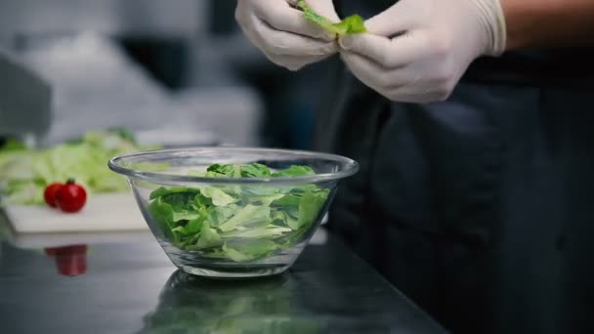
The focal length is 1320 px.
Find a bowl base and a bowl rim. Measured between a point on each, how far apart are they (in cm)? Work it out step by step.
Bowl base: pixel (234, 271), depth ≈ 120.3 cm
Bowl rim: pixel (205, 180), depth ≈ 115.4 cm
Difference across the image ≈ 8.8 cm
Depth difference = 120.3 - 115.4 = 4.9 cm
Straight-line distance = √(difference across the image² + depth difference²) = √(8.8² + 4.9²) = 10.1 cm
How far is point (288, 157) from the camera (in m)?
1.360
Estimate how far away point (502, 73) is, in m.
1.627
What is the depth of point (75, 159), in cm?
166.6
